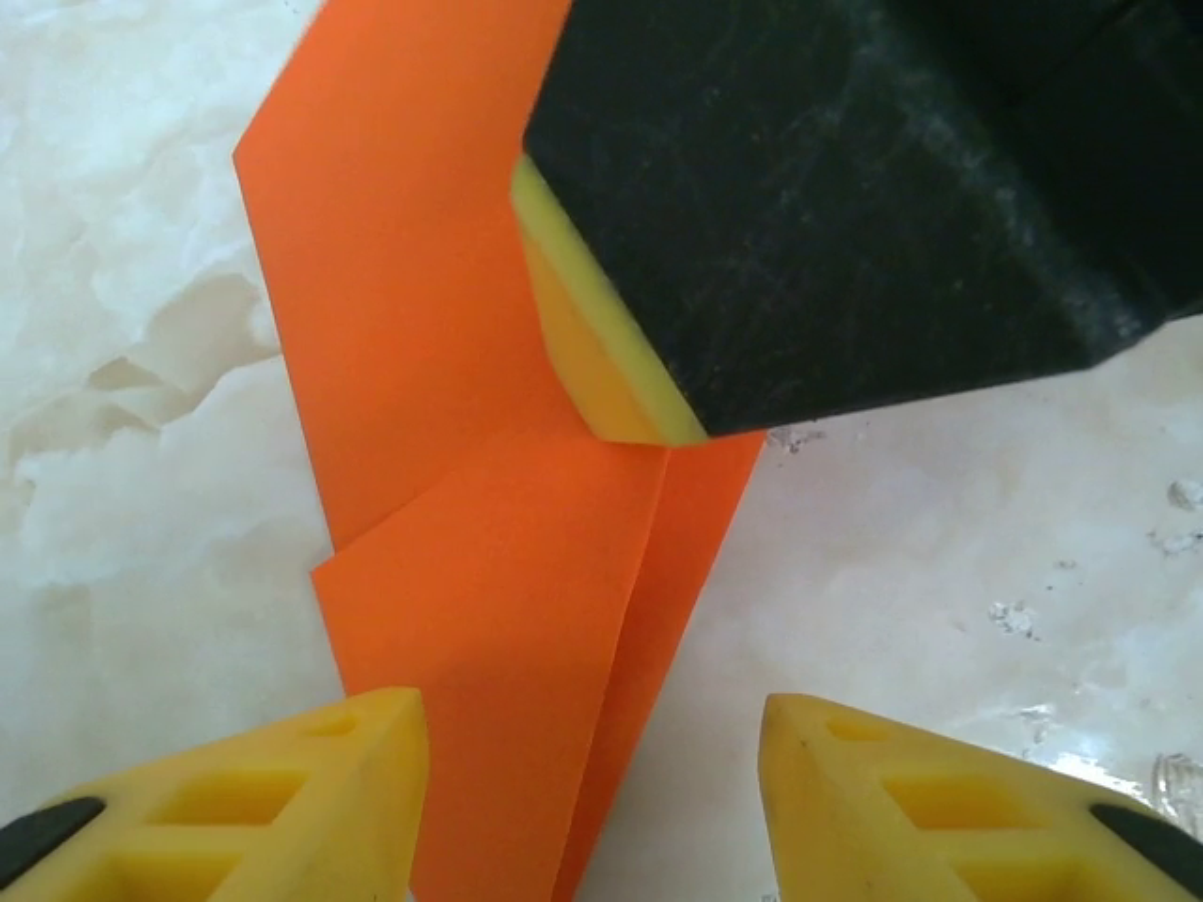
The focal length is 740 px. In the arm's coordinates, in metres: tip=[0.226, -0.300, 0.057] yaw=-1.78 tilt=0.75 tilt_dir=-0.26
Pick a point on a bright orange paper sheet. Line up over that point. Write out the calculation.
Bright orange paper sheet: pixel (369, 170)
Going straight down, the gripper lands at: (582, 712)
Offset right in the image ≈ -0.047 m
Offset up in the image ≈ 0.109 m
Image right, in the arm's axes = (cos(yaw), sin(yaw)) = (cos(-1.78), sin(-1.78)) = (-0.208, -0.978)
Image up, in the arm's axes = (-sin(yaw), cos(yaw)) = (0.978, -0.208)
Move = offset right × image right + offset up × image up = -0.047 × (-0.208, -0.978) + 0.109 × (0.978, -0.208) = (0.116, 0.023) m
New position = tip + move = (0.226, -0.300) + (0.116, 0.023) = (0.342, -0.277) m
Distance to move = √(0.116² + 0.023²) = 0.118 m
Lined up before the move (within 0.02 m)? 0.118 ≥ 0.02, so no
